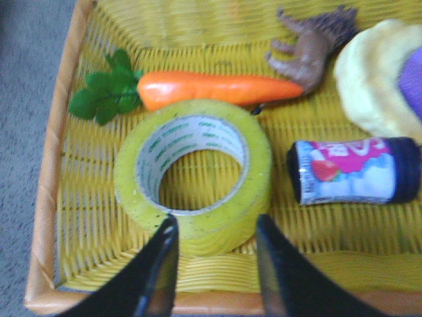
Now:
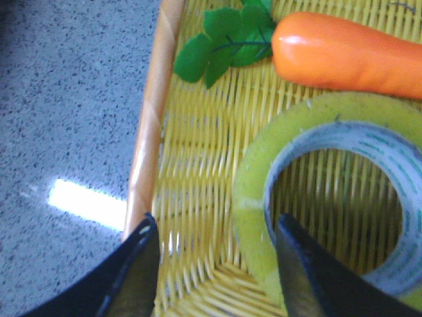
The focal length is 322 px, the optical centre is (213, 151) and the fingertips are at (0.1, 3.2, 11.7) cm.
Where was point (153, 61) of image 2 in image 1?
[52, 105]
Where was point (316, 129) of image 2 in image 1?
[164, 124]
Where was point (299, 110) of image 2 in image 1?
[152, 117]
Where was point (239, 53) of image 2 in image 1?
[121, 103]
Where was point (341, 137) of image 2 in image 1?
[190, 133]
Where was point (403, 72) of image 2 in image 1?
[220, 90]
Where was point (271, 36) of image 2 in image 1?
[136, 87]
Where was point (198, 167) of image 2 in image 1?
[98, 177]
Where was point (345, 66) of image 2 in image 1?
[183, 93]
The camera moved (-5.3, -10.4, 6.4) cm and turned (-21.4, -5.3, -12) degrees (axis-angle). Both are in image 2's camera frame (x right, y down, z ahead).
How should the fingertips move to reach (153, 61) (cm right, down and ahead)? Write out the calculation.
Match in image 1: (52, 105)
Lens distortion: small
Corrected for the turn = (52, 105) rotated by (21.4, 5.3, 12) degrees = (94, -61)
Shift in y = -61 − 61 = -122 px
Pixels from centre = -61 − 151 = -212 px
Depth = (focal length × move down − pixels from centre × move ahead) ÷ shift = (322 × (-10.4) − (-212) × 6.4) ÷ (-122) = (-3348.8 − (-1356.8)) ÷ (-122) = -1992 ÷ (-122) = 16.3 cm
Right of the camera = (x − centre x) × depth ÷ focal length = (153 − 213) × 16.3 ÷ 322 = -3.0 cm
Down from the camera = (y − centre y) × depth ÷ focal length = (61 − 151) × 16.3 ÷ 322 = -4.6 cm
Offset = (right, down, depth) − fingertips = (-3.0, -4.6, 16.3) − (0.1, 3.2, 11.7) = (-3.1, -7.8, 4.6) cm
Is that point where the fingertips would close? no
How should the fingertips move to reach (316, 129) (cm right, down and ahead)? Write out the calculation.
Match in image 1: (164, 124)
Lens distortion: small
Corrected for the turn = (164, 124) rotated by (21.4, 5.3, 12) degrees = (211, -14)
Shift in y = -14 − 129 = -143 px
Pixels from centre = -14 − 151 = -165 px
Depth = (focal length × move down − pixels from centre × move ahead) ÷ shift = (322 × (-10.4) − (-165) × 6.4) ÷ (-143) = (-3348.8 − (-1056)) ÷ (-143) = -2292.8 ÷ (-143) = 16.0 cm
Right of the camera = (x − centre x) × depth ÷ focal length = (316 − 213) × 16.0 ÷ 322 = 5.1 cm
Down from the camera = (y − centre y) × depth ÷ focal length = (129 − 151) × 16.0 ÷ 322 = -1.1 cm
Offset = (right, down, depth) − fingertips = (5.1, -1.1, 16.0) − (0.1, 3.2, 11.7) = (5.0, -4.3, 4.3) cm
Is that point where the fingertips would close? no
